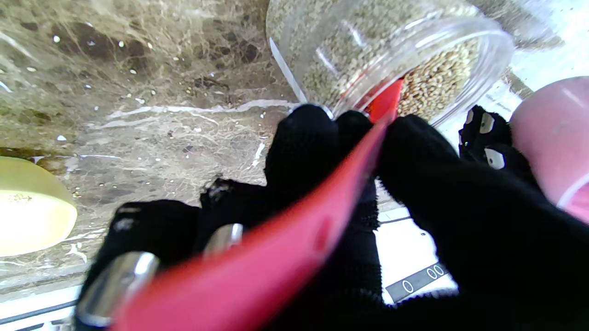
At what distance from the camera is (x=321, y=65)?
106 mm

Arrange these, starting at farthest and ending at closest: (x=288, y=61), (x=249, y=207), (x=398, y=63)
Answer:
(x=288, y=61), (x=398, y=63), (x=249, y=207)

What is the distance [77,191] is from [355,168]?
0.232 meters

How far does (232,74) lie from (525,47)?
0.332 metres

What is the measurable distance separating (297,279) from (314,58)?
90mm

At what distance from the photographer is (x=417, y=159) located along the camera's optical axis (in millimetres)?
75

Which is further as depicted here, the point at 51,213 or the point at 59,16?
the point at 51,213

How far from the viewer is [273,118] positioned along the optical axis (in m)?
0.220

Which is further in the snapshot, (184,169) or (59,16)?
(184,169)

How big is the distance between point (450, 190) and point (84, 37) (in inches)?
6.45

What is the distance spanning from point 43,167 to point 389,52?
225 millimetres

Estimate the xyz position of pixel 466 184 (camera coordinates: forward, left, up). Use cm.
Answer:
(6.1, -4.4, -0.5)

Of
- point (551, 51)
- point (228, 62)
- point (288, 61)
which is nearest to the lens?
point (288, 61)

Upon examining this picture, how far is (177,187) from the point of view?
25.5 cm

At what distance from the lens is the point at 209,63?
0.508 feet

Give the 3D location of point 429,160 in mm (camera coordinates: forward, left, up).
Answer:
(72, -41, 1)

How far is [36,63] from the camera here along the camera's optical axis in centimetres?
12.0

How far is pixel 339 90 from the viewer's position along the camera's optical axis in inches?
3.81

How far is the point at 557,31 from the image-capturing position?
0.896 feet

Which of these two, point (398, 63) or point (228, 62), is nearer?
point (398, 63)

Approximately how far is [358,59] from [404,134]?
34 millimetres

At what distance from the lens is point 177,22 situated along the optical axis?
129mm

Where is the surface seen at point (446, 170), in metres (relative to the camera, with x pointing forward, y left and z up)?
(0.066, -0.042, -0.002)
